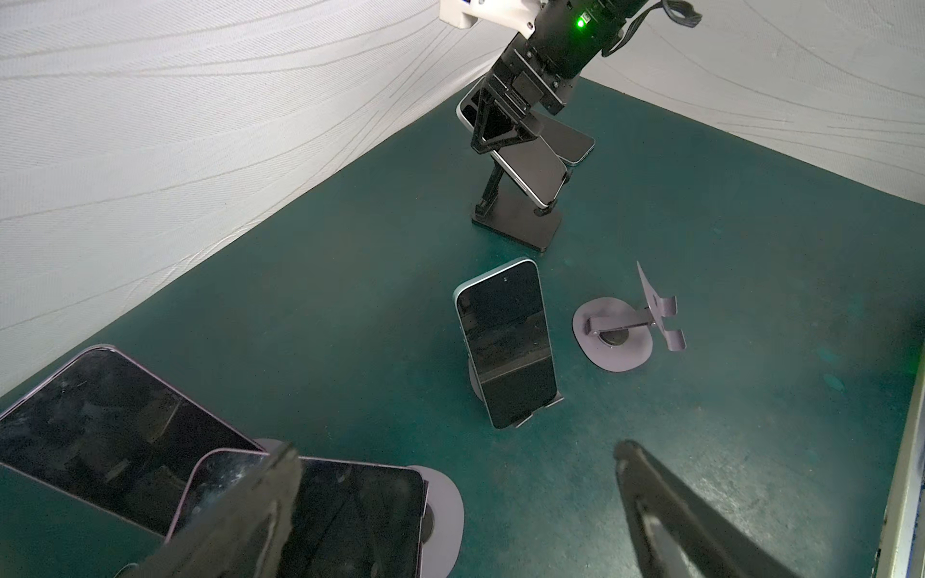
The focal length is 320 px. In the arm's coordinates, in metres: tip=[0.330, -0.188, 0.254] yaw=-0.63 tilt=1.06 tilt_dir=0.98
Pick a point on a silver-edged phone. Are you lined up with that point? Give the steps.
Silver-edged phone: at (530, 170)
Spot straight below the gripper: (469, 497)
Error right in the image ≈ 0.080 m
Error up in the image ≈ 0.294 m
Image right, in the arm's axes = (cos(yaw), sin(yaw)) = (cos(-0.63), sin(-0.63)) = (0.808, -0.589)
Image up, in the arm's axes = (-sin(yaw), cos(yaw)) = (0.589, 0.808)
Move = error right × image right + error up × image up = 0.080 × (0.808, -0.589) + 0.294 × (0.589, 0.808) = (0.238, 0.190) m
New position = tip + move = (0.330, -0.188) + (0.238, 0.190) = (0.568, 0.002) m
Length of the move = √(0.238² + 0.190²) = 0.305 m
Lined up (within 0.02 m)? 0.305 ≥ 0.02, so no
